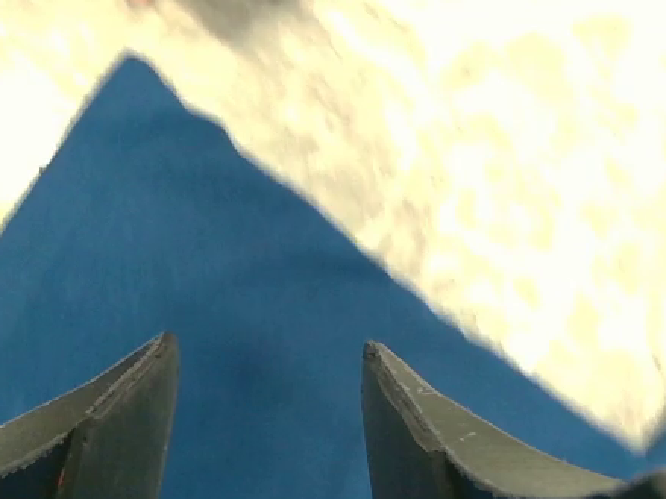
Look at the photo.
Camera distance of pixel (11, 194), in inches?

9.3

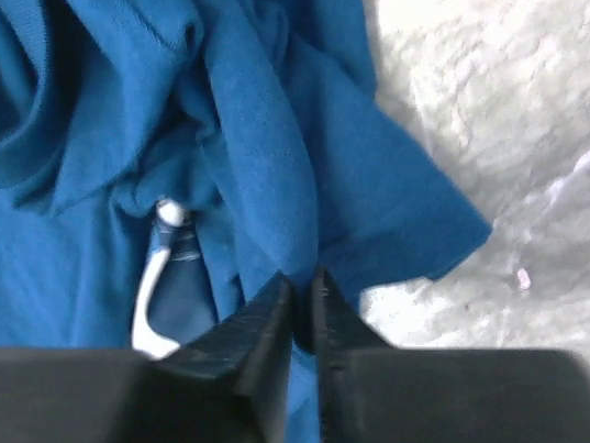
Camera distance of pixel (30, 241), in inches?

7.8

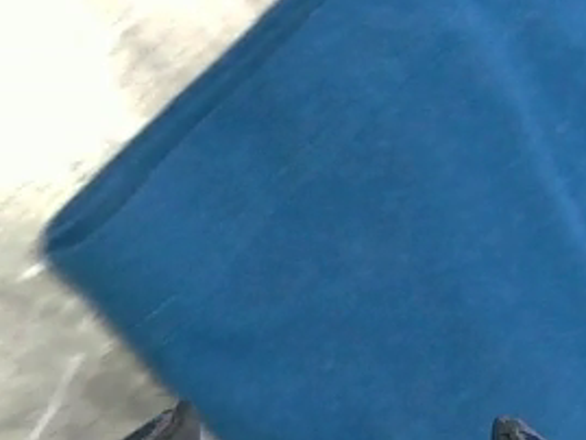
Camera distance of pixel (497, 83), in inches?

8.3

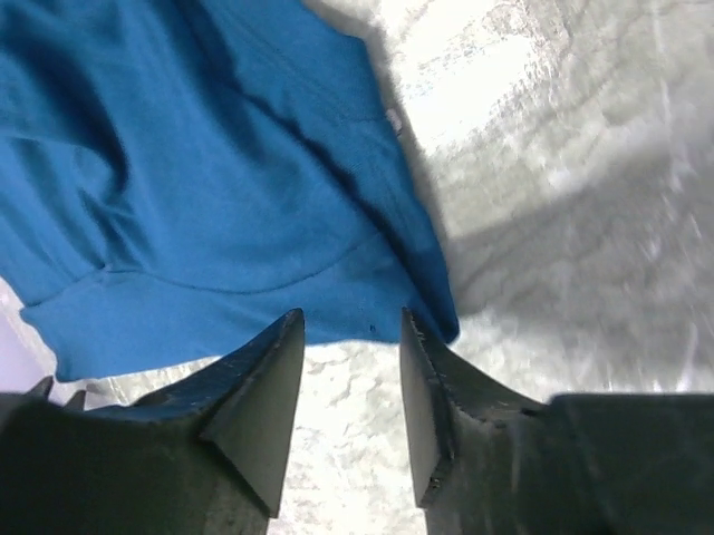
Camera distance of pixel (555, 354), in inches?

5.5

